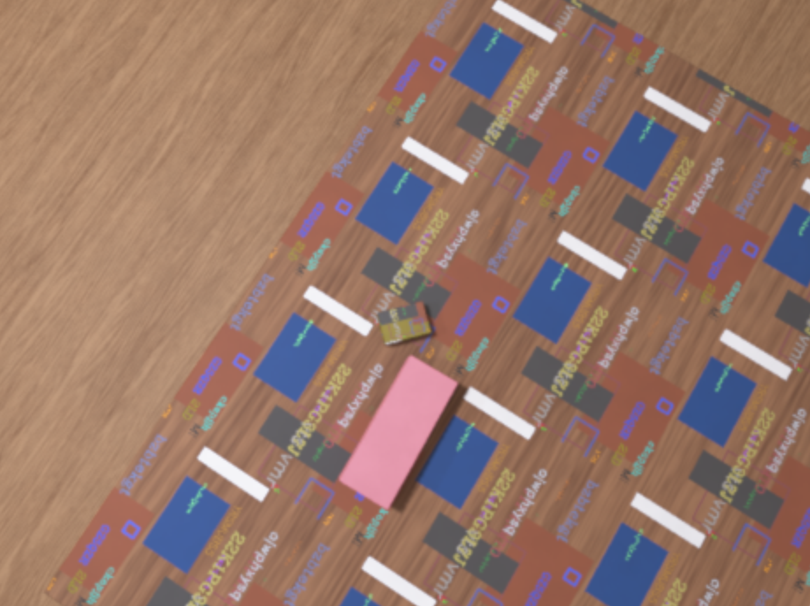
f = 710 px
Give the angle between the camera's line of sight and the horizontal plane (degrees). 81
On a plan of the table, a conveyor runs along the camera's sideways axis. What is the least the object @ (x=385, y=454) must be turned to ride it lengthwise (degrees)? 60
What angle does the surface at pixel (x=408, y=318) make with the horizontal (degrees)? 0
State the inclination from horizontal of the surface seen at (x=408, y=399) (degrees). 0
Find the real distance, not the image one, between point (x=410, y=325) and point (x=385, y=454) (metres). 0.148
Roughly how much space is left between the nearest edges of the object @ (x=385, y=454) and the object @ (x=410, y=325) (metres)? 0.020
